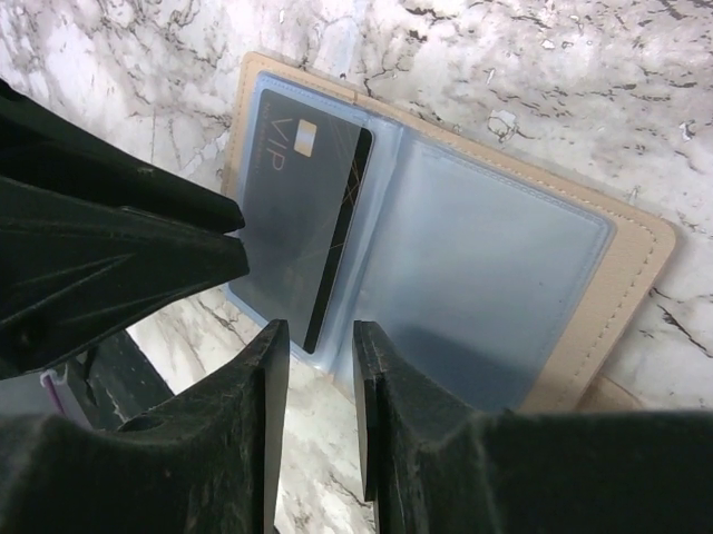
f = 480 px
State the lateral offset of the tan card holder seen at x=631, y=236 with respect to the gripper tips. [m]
The horizontal offset in the image from the tool tip to the tan card holder seen at x=631, y=236 is 0.074m to the right.

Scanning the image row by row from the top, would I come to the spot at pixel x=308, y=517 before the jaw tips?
No.

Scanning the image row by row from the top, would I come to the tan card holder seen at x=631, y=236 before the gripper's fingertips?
Yes.

